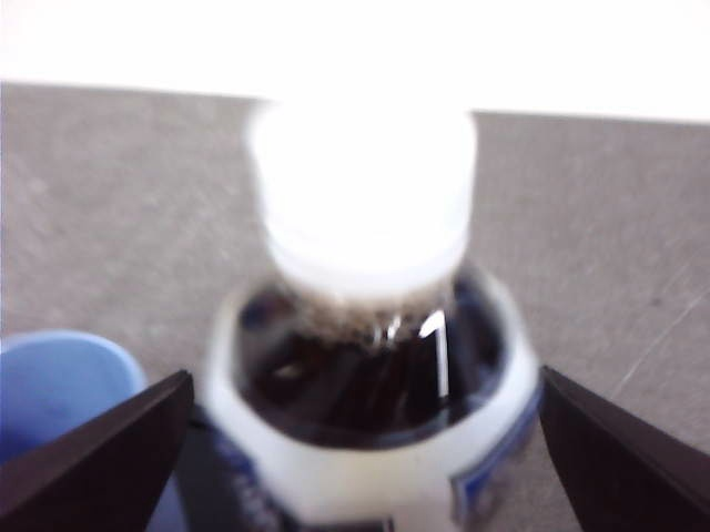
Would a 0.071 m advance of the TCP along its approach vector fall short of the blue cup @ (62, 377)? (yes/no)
no
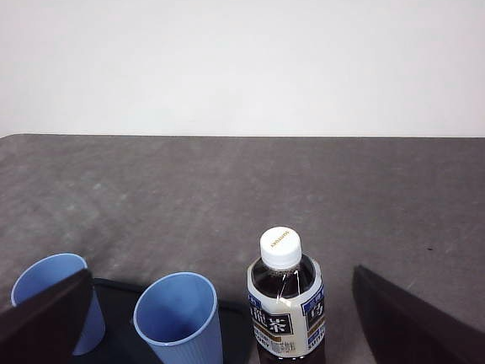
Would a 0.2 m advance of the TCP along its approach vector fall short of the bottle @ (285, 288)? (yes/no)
no
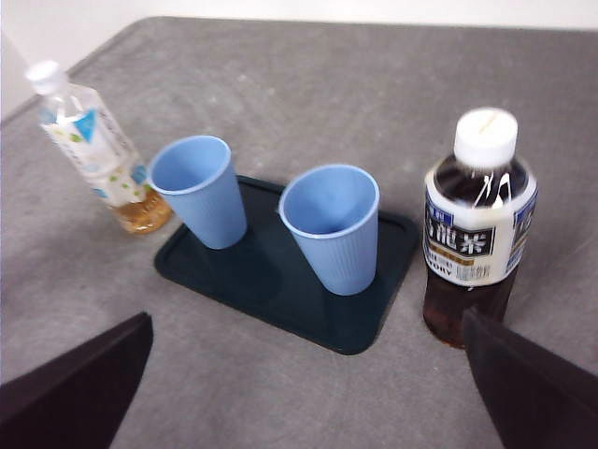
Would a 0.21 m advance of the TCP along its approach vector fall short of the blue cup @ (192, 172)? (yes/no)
yes
